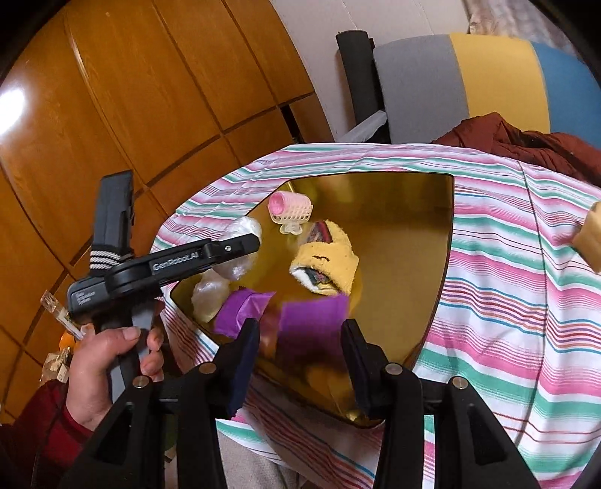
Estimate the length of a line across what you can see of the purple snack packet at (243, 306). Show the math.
Actual size ≈ 5.3 cm
Opposite edges: (226, 336), (254, 290)
Size in pixels = √((254 - 226)² + (336 - 290)²) = 54 px
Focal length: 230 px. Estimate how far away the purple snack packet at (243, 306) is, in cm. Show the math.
Depth = focal length × actual size / size in pixels = 230 × 5.3 / 54 = 22.6 cm
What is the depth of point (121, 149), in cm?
51.3
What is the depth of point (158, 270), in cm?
12.5
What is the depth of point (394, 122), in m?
0.804
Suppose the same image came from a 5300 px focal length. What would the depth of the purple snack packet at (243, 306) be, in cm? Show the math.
Depth = focal length × actual size / size in pixels = 5300 × 5.3 / 54 = 520.2 cm
